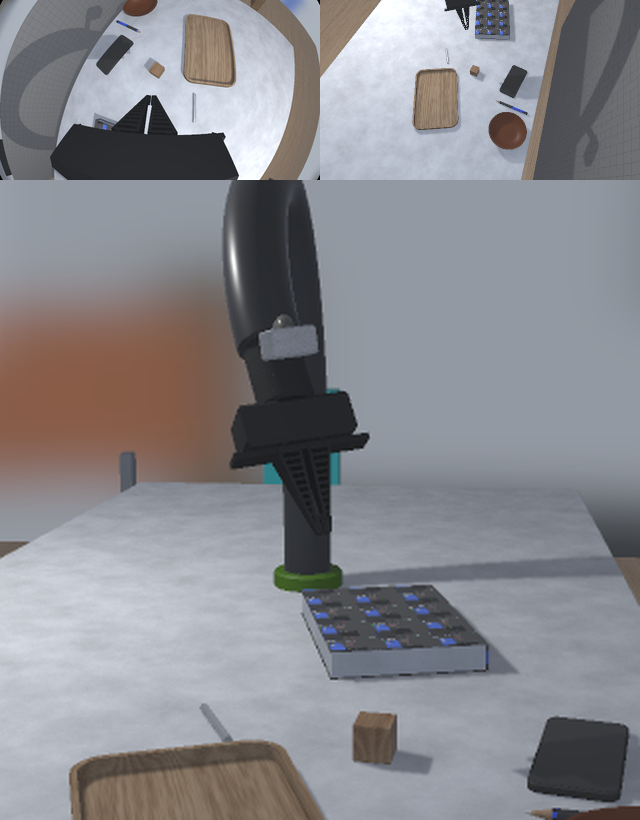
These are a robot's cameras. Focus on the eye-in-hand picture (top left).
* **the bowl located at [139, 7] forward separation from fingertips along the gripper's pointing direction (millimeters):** 342
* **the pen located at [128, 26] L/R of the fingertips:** left
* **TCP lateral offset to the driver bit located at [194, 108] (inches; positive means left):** -4.1
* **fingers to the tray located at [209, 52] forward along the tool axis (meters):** 0.209
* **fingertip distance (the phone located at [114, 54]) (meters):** 0.269
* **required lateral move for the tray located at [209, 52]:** right
